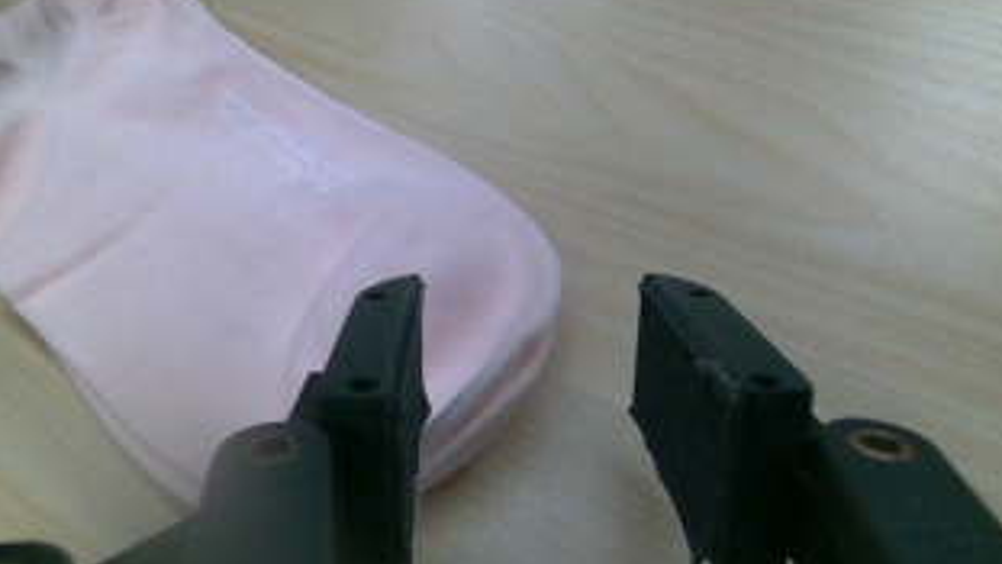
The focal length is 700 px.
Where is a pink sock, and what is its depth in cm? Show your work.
Location: (172, 201)
Endpoints: (94, 408), (328, 96)
Size in the image = √((328 − 94)² + (408 − 96)²) = 390 px
True size ≈ 8.6 cm
Depth = focal length × true size / size in the image = 700 × 8.6 / 390 = 15.4 cm
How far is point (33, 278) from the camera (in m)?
0.146
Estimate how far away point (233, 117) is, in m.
0.165
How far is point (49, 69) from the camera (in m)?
0.179
